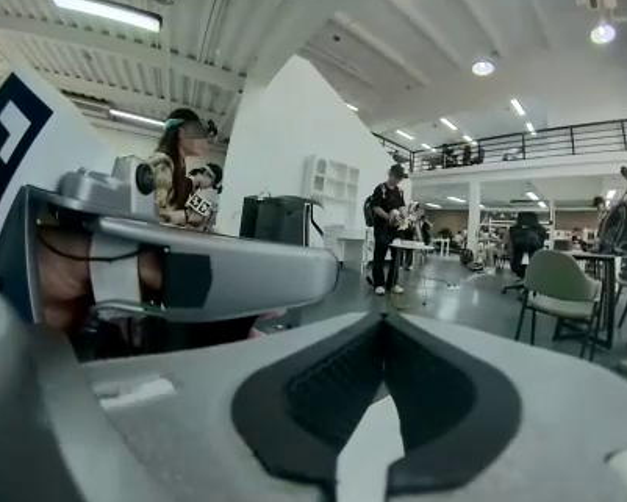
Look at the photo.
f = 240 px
1. What's the extra depth of the point at 326,71 beyond the point at 330,222?
1.97 m
2. Estimate the camera's range to the point at 269,121.
3.23 m
3. Could you tell me how far apart the point at 580,22 and the point at 427,291 really are?
6.77 m
4. Distance of the point at 529,93 from the lens?
3.40 m
